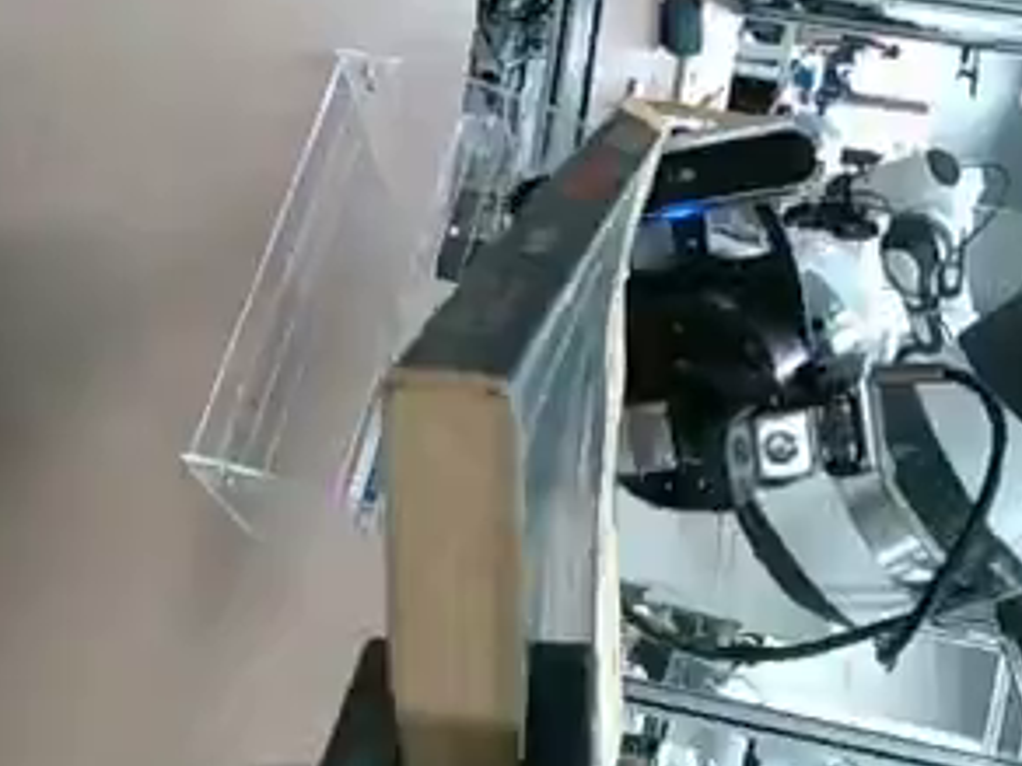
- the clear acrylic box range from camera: 1061 mm
